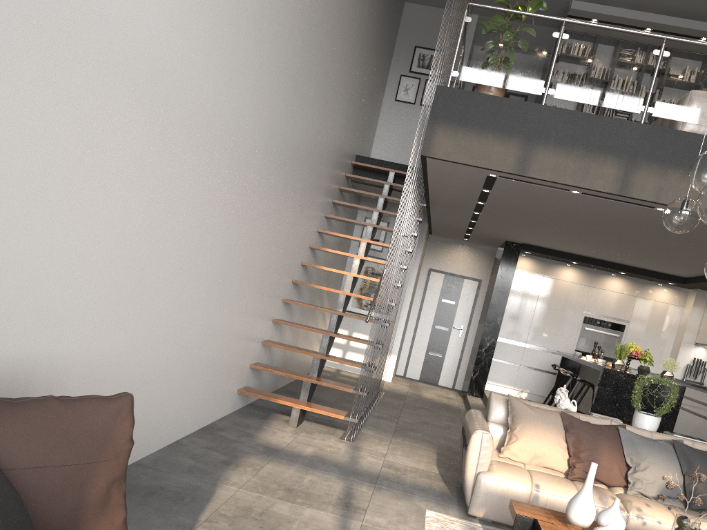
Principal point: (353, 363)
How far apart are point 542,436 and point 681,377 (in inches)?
236

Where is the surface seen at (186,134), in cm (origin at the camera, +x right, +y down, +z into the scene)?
(-97, -132, 349)

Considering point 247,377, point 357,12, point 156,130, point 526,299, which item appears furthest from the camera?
point 526,299

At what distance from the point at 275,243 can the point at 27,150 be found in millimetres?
3516

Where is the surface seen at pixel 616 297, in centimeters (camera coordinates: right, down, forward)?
(421, -106, 965)

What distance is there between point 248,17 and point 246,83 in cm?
40

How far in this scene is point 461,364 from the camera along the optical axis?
11143mm

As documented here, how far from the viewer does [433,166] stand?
5.62 meters

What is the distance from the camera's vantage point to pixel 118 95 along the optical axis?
276 cm

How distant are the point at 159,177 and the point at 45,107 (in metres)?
0.99

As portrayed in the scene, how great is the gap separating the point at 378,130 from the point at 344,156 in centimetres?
227

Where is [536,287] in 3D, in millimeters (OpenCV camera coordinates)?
(2974, -1232, 9805)

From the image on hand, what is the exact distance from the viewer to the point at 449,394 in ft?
33.8

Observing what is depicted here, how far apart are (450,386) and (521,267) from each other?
2586mm

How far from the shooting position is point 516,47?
5.17 m

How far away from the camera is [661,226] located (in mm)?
5945

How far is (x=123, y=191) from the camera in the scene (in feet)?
9.81

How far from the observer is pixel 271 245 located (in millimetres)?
5662

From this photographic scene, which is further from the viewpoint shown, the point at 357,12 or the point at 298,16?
the point at 357,12

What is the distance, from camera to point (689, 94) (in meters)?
5.02

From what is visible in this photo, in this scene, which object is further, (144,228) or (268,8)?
(268,8)

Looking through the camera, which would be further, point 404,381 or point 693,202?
point 404,381

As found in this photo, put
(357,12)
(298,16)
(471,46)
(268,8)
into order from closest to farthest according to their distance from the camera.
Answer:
(268,8), (298,16), (471,46), (357,12)
